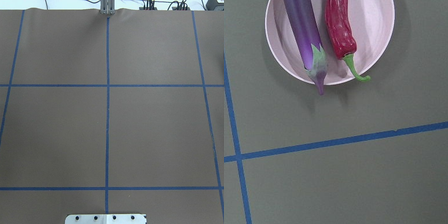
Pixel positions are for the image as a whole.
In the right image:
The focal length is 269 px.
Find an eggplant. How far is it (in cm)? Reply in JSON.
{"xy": [303, 29], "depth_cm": 39.1}
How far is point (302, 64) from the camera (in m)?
0.441
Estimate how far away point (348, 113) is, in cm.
43.4
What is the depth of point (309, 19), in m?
0.392
